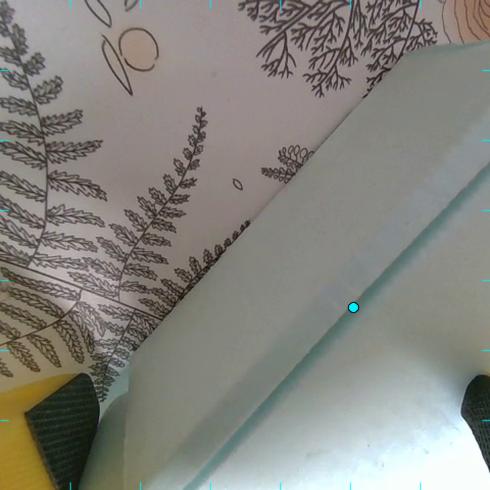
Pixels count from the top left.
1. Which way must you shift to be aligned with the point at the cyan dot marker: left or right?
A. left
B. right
B
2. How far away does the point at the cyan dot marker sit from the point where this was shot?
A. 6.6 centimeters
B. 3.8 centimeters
A
